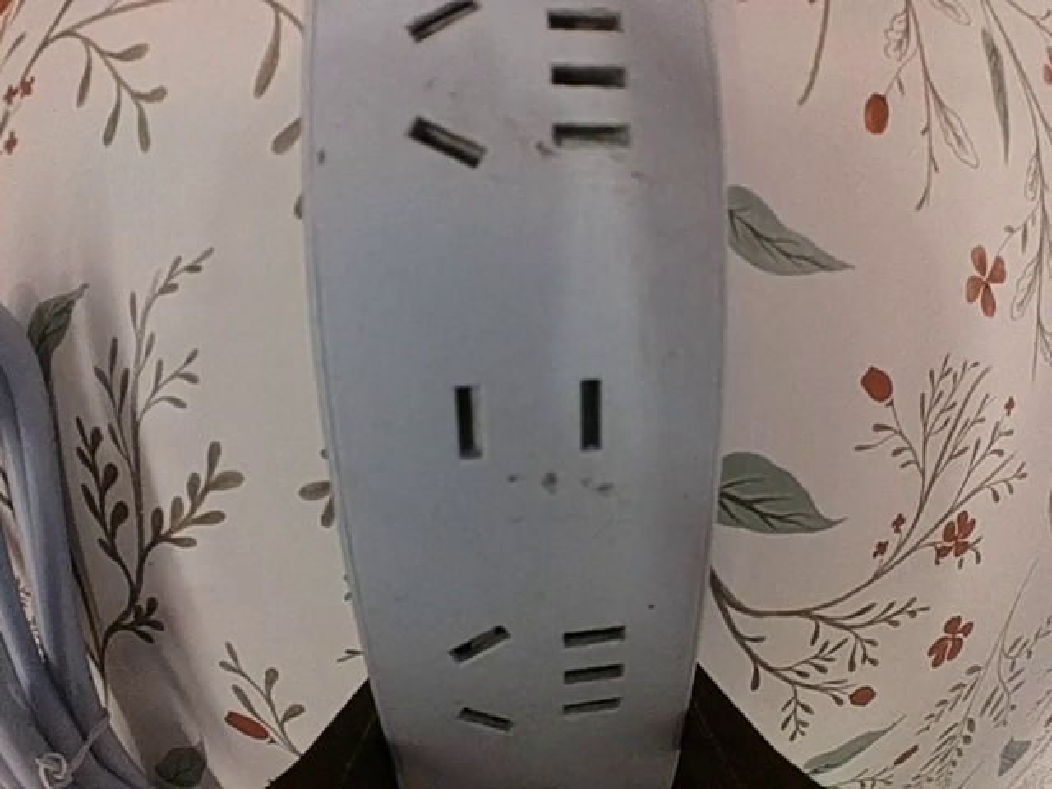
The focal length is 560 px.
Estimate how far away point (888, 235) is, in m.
0.08
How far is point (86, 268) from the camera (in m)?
0.07
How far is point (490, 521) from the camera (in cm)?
6.0
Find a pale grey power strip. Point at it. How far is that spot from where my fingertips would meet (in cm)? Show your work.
Where the fingertips would meet: pixel (535, 680), depth ≈ 9.3 cm
Pale grey power strip: pixel (513, 196), depth ≈ 5.2 cm
Ahead = object depth − fingertip depth = 5.2 − 9.3 = -4.1 cm
Right of the fingertips ≈ -0.3 cm
Down from the fingertips ≈ -7.2 cm
Straight-line distance = √(ahead² + right² + down²) = √((-4.1)² + (-0.3)² + (-7.2)²) = 8.3 cm
